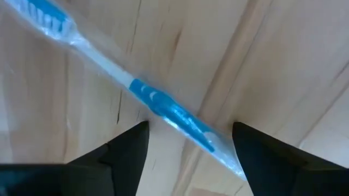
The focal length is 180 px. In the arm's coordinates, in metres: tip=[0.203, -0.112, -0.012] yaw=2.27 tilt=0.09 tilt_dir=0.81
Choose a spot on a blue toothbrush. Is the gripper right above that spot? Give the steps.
Blue toothbrush: pixel (159, 105)
Going straight down, the gripper lands at: (192, 128)
Offset right in the image ≈ -0.020 m
Offset up in the image ≈ 0.015 m
Image right, in the arm's axes = (cos(yaw), sin(yaw)) = (cos(2.27), sin(2.27)) = (-0.644, 0.765)
Image up, in the arm's axes = (-sin(yaw), cos(yaw)) = (-0.765, -0.644)
Move = offset right · image right + offset up · image up = -0.020 · (-0.644, 0.765) + 0.015 · (-0.765, -0.644) = (0.001, -0.025) m
Goal = tip + move = (0.203, -0.112) + (0.001, -0.025) = (0.204, -0.137) m
Length of the move = √(0.001² + (-0.025)²) = 0.025 m
Lined up (within 0.02 m)? 0.025 ≥ 0.02, so no
